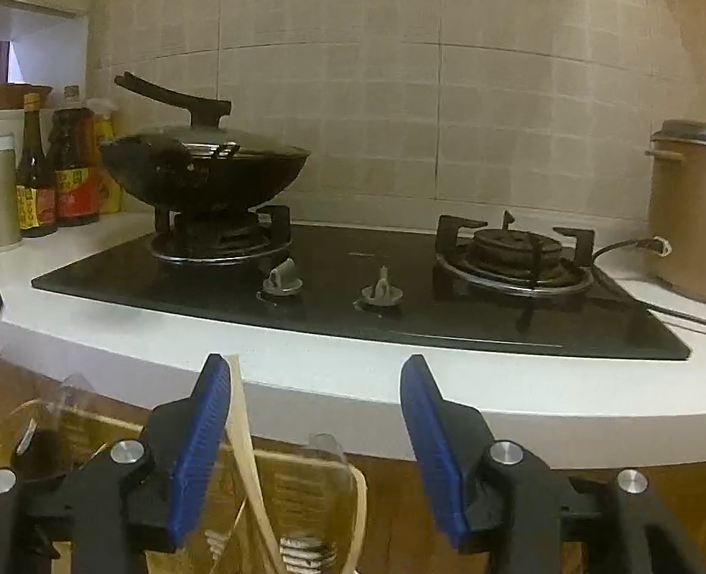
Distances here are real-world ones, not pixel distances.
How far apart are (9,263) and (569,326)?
740 millimetres

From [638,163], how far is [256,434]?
2.773ft

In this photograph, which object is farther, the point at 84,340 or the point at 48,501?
the point at 84,340

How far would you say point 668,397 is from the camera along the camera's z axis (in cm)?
27.9

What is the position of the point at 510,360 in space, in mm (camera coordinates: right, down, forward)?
(129, 61, 344)

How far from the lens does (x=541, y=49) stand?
700 millimetres

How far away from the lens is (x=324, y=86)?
797mm

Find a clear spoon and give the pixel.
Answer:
(328, 445)

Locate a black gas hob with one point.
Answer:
(357, 291)

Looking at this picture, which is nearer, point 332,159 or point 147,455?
point 147,455

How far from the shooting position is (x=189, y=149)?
430mm

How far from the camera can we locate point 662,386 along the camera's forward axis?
29.5 cm

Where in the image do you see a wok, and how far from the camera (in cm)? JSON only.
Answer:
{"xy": [206, 169], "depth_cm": 47.5}

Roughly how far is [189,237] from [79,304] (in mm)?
210

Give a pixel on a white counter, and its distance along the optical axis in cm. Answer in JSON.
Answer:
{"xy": [465, 391], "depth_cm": 30.4}

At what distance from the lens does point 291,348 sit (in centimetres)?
35.5

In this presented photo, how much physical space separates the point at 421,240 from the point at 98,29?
914 millimetres

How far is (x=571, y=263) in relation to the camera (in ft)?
1.827

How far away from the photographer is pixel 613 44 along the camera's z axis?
0.665 m

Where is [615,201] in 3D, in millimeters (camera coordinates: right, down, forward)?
(529, -162, 764)

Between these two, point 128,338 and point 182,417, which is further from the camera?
point 128,338
